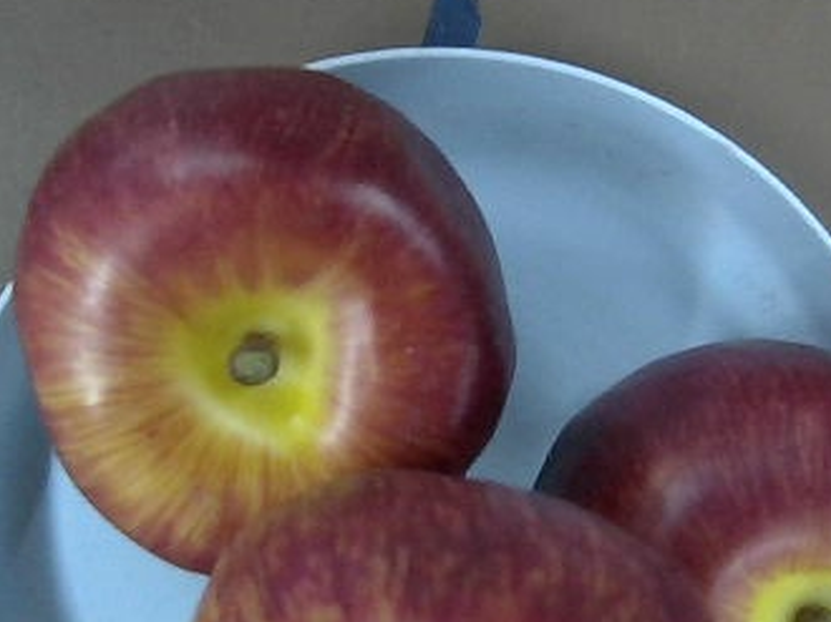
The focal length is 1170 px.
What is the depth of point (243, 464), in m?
0.160
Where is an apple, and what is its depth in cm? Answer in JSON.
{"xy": [260, 285], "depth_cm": 15.7}
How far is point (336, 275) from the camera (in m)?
0.157
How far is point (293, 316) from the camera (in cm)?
15.8
